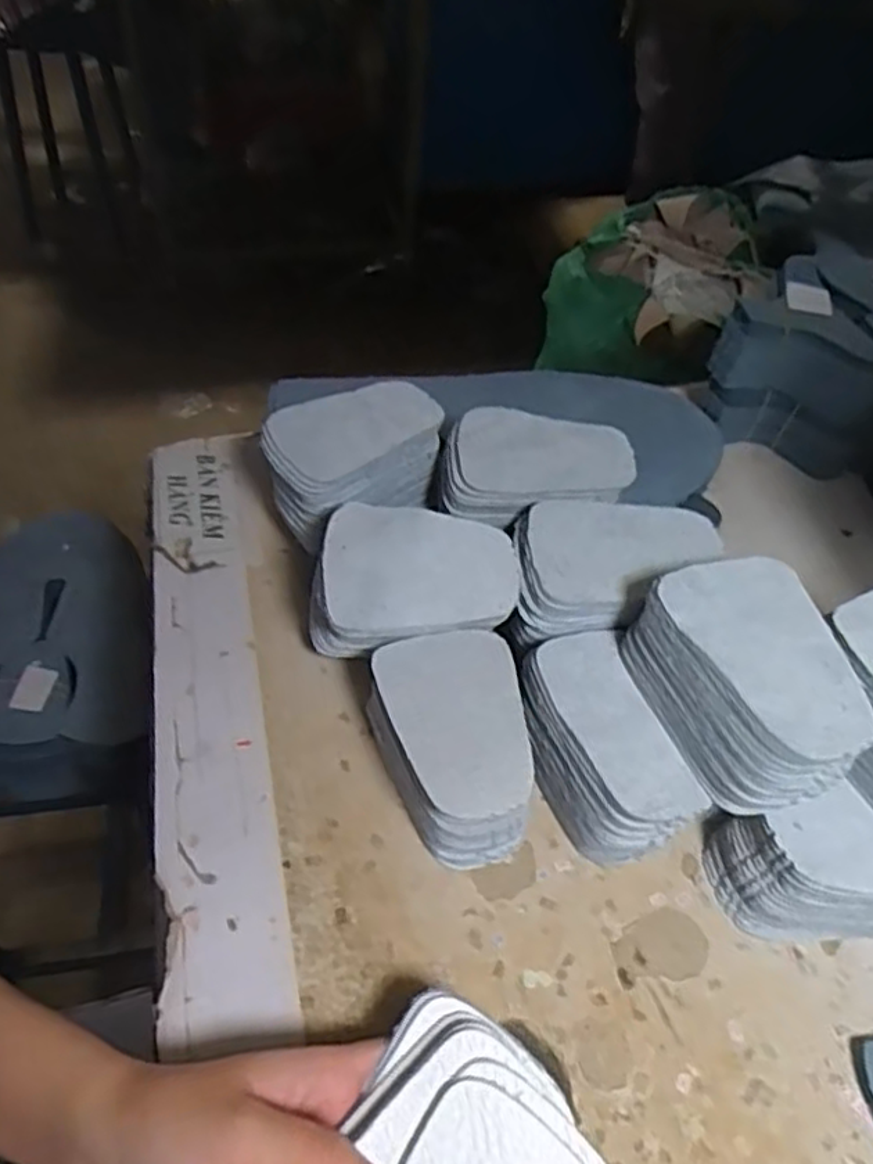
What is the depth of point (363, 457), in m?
0.448
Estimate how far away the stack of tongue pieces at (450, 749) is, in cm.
38.7
